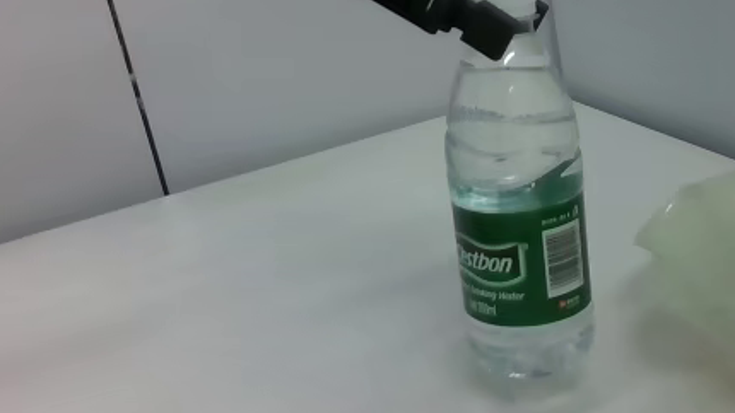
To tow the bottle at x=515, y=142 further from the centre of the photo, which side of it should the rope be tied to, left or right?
right
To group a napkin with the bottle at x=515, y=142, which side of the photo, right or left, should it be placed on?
right
